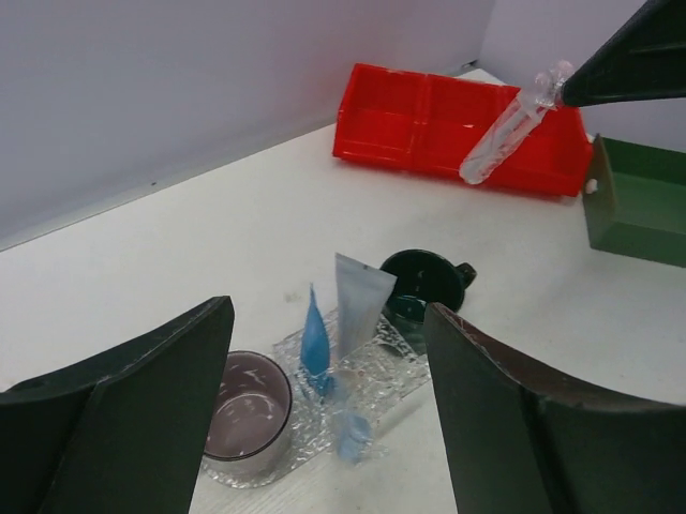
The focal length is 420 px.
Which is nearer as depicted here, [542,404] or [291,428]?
[542,404]

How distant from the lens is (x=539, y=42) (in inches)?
30.71

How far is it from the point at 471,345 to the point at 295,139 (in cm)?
63.1

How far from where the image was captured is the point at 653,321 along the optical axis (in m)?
0.509

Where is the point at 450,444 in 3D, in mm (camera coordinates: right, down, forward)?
(30, 50, 114)

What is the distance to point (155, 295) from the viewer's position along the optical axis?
1.621 feet

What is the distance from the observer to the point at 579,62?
2.428 ft

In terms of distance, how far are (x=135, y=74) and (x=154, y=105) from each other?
0.048 metres

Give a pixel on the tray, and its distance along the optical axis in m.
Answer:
(399, 373), 0.447 m

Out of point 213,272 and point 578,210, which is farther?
point 578,210

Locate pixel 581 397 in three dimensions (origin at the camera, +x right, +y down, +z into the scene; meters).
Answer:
(0.039, 0.022, 0.067)

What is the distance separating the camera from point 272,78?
0.629 m

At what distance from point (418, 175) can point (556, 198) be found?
0.693ft

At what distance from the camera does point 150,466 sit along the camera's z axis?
8.9 centimetres

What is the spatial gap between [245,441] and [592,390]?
372 mm

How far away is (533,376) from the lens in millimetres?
82

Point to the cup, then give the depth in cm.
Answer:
[248,411], 40.5 cm

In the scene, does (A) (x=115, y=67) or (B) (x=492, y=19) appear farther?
(B) (x=492, y=19)

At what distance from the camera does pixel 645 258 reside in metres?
0.566
